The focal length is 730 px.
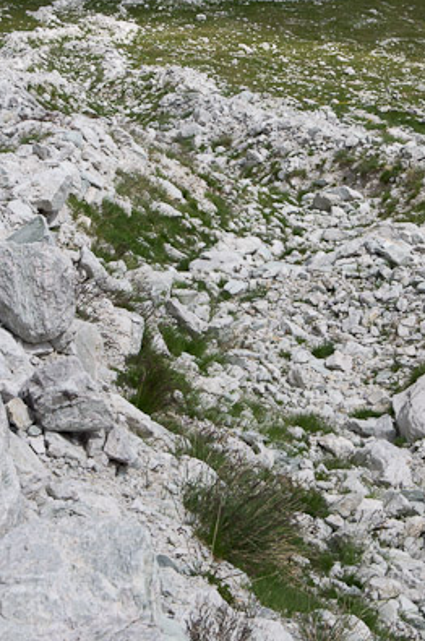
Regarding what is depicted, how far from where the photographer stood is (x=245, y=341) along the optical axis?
516 inches

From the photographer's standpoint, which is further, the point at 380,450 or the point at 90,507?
the point at 380,450

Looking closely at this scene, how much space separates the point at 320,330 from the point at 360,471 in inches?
172

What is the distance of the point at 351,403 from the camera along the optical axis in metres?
11.8

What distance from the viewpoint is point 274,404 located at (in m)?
11.3

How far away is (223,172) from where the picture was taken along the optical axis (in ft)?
74.1

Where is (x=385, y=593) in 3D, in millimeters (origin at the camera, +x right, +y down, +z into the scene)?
(1739, 2728, 7447)

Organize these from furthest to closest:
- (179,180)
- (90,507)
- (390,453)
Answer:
(179,180) > (390,453) > (90,507)

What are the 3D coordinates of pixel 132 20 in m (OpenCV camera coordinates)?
(-5.32, -19.92, 48.10)

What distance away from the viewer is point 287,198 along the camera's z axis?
69.5 feet

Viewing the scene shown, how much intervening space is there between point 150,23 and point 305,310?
3900 centimetres

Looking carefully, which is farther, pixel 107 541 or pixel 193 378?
pixel 193 378

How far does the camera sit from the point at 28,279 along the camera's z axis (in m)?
8.71

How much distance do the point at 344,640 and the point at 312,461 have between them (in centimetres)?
400

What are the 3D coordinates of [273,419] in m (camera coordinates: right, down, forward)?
(0.89, 1.42, 10.70)

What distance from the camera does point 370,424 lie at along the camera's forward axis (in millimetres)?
11109

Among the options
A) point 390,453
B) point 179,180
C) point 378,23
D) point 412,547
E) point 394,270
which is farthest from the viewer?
point 378,23

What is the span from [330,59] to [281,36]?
7426 mm

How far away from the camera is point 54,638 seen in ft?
14.2

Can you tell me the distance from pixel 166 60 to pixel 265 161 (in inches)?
613

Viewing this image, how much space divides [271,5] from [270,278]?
162ft

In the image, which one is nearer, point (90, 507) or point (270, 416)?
point (90, 507)

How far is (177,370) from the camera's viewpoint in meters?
10.8
